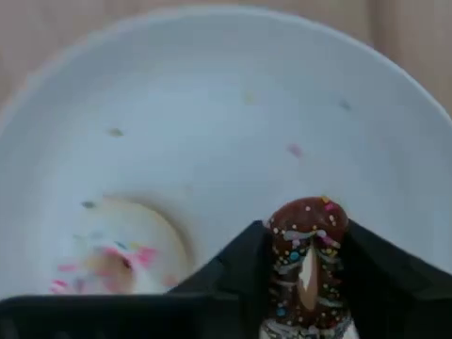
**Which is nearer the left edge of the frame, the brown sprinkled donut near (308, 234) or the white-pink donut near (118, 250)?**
the white-pink donut

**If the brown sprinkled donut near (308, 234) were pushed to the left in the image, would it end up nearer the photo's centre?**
yes

